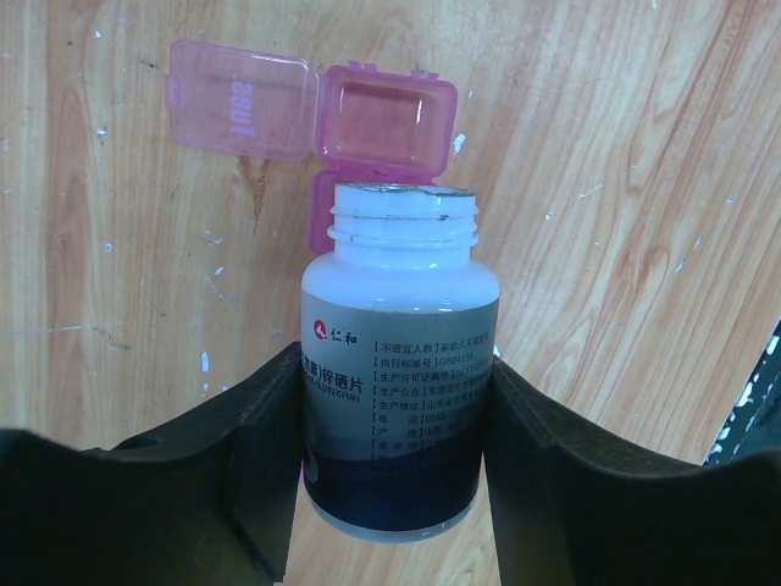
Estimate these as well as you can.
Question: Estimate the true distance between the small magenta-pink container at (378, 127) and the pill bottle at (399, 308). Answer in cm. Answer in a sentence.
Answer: Taking depth into account, the small magenta-pink container at (378, 127) and the pill bottle at (399, 308) are 8.0cm apart.

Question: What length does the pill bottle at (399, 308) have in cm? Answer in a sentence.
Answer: The object referred to as the pill bottle at (399, 308) is roughly 8.4cm long.

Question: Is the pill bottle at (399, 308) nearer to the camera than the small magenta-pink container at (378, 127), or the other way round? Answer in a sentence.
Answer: Looking at the small magenta-pink container at (378, 127) and the pill bottle at (399, 308), the camera sits closer to the pill bottle.

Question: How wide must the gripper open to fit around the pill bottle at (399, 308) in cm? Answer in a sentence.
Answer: From the image, the width of the pill bottle at (399, 308) is estimated at 4.5cm.

